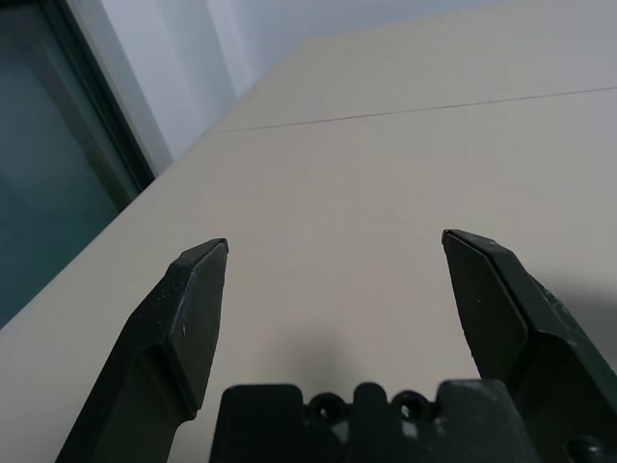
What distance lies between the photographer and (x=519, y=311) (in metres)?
0.082

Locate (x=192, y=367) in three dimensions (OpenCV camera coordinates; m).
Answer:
(-0.027, 0.031, 0.086)

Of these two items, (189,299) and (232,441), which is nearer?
(232,441)

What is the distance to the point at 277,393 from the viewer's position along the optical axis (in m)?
0.063

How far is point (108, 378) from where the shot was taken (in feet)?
0.230

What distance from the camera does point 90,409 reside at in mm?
65

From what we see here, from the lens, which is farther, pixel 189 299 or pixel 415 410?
pixel 189 299

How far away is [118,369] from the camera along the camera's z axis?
71 millimetres

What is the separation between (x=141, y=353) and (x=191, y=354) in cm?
1.5

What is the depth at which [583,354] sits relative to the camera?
6.9 centimetres

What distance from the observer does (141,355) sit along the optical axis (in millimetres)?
74

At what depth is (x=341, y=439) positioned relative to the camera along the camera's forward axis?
56 millimetres

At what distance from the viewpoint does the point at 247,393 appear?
0.063m

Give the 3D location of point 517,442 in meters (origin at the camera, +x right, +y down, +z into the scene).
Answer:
(0.030, 0.030, 0.055)

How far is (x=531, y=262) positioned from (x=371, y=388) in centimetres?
20.7

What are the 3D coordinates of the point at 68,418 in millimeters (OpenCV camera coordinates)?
(-128, 98, 199)

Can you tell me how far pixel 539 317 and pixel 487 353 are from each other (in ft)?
0.066

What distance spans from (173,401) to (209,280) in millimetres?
32
